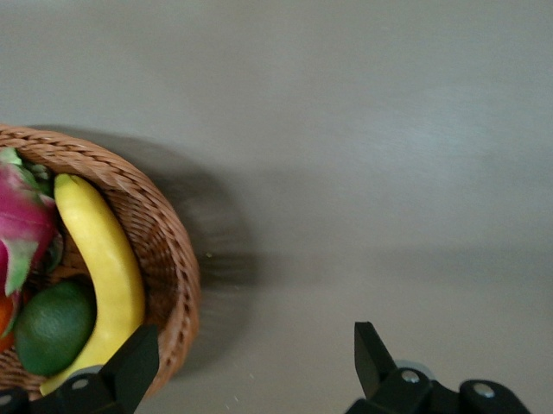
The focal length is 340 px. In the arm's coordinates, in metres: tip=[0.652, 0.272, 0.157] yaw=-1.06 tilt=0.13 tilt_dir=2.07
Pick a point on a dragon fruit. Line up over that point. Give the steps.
Dragon fruit: pixel (28, 204)
Where the gripper would land: (287, 251)
Gap right in the image ≈ -0.201 m
Gap up in the image ≈ 0.053 m
Image right, in the arm's axes = (cos(yaw), sin(yaw)) = (cos(-1.06), sin(-1.06)) = (0.489, -0.872)
Image up, in the arm's axes = (-sin(yaw), cos(yaw)) = (0.872, 0.489)
Move = gap right × image right + gap up × image up = -0.201 × (0.489, -0.872) + 0.053 × (0.872, 0.489) = (-0.052, 0.201) m
Target = tip + move = (0.652, 0.272) + (-0.052, 0.201) = (0.600, 0.473) m
Length of the move = √((-0.052)² + 0.201²) = 0.208 m
Lined up before the move (within 0.02 m)? 0.208 ≥ 0.02, so no
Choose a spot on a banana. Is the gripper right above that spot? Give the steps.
Banana: pixel (95, 228)
Where the gripper would land: (287, 251)
Gap right in the image ≈ -0.158 m
Gap up in the image ≈ 0.030 m
Image right, in the arm's axes = (cos(yaw), sin(yaw)) = (cos(-1.06), sin(-1.06)) = (0.489, -0.872)
Image up, in the arm's axes = (-sin(yaw), cos(yaw)) = (0.872, 0.489)
Move = gap right × image right + gap up × image up = -0.158 × (0.489, -0.872) + 0.030 × (0.872, 0.489) = (-0.051, 0.152) m
Target = tip + move = (0.652, 0.272) + (-0.051, 0.152) = (0.601, 0.424) m
Length of the move = √((-0.051)² + 0.152²) = 0.160 m
Lined up (within 0.02 m)? 0.160 ≥ 0.02, so no
